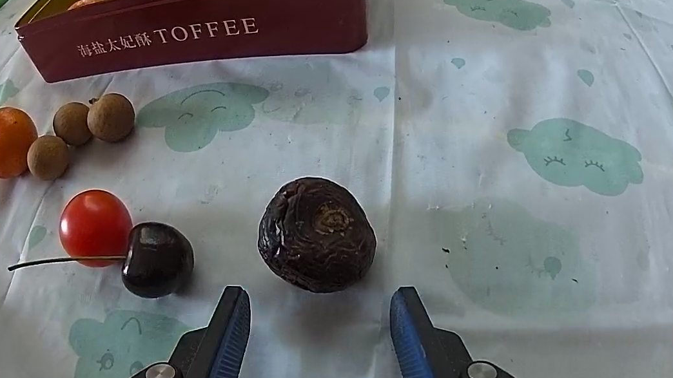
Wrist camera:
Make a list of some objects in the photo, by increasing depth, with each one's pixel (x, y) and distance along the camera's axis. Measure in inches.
1. dark brown dried fruit: [314, 234], 4.7 in
2. dark cherry: [158, 262], 4.9 in
3. red cherry tomato: [94, 222], 5.1 in

